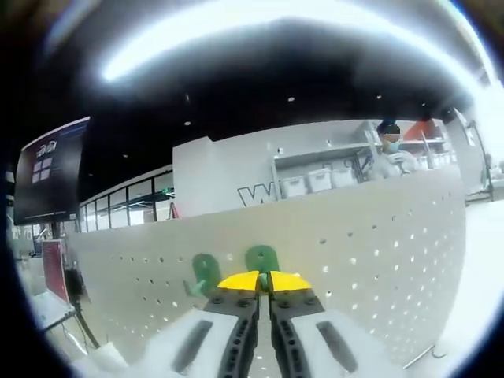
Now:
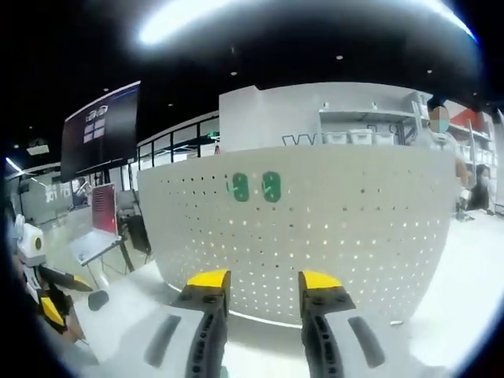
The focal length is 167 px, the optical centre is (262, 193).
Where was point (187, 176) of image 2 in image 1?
[122, 253]
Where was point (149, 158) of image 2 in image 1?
[105, 213]
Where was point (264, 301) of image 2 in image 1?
out of view
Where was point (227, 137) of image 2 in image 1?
[182, 193]
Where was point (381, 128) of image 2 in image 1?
[336, 165]
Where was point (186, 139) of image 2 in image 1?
[141, 195]
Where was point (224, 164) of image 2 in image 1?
[171, 240]
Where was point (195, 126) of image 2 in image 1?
[150, 181]
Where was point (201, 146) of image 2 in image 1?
[157, 203]
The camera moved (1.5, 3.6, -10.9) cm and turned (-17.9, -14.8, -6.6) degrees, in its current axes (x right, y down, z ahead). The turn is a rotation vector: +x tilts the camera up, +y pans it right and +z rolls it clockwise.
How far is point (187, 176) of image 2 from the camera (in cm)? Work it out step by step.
Same point in image 1: (122, 253)
Lens distortion: too large to triangulate
Estimated depth ≈ 29.5 cm
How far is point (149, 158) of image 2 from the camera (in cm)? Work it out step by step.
Same point in image 1: (105, 213)
Lens distortion: too large to triangulate
Estimated depth ≈ 460.8 cm
